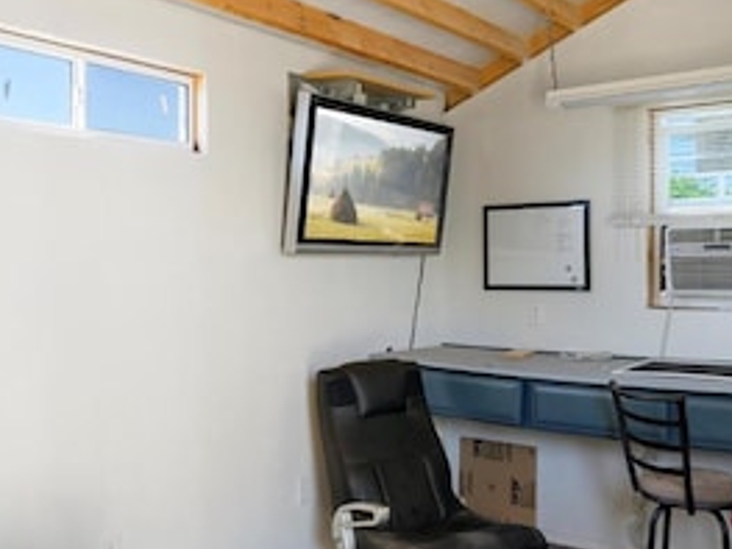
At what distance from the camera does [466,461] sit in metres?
4.14

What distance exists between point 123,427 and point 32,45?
4.33ft

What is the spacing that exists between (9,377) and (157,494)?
0.72 metres

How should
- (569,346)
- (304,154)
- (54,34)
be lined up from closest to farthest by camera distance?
1. (54,34)
2. (304,154)
3. (569,346)

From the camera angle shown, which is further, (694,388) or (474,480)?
(474,480)

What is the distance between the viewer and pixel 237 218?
3265mm

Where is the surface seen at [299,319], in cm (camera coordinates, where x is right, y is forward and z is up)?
(-28, 353, -20)

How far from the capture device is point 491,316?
4.20 meters

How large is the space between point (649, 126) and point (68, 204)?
101 inches

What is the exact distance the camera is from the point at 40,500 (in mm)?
2629

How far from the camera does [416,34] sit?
3.73 meters

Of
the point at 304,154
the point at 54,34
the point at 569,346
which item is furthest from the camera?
the point at 569,346

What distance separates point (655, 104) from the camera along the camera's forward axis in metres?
3.58

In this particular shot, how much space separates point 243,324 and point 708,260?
2.09 metres

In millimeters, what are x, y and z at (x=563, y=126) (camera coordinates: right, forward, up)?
(1012, 3902, 747)

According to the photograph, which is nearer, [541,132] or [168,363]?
[168,363]

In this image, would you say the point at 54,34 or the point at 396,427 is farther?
the point at 396,427

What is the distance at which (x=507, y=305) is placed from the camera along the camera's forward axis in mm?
4130

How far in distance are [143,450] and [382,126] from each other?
1733 mm

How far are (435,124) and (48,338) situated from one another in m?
2.10

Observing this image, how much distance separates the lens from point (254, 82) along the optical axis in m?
3.31

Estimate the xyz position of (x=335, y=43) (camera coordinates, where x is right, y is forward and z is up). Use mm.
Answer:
(-120, 3444, 1006)

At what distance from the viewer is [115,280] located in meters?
2.85
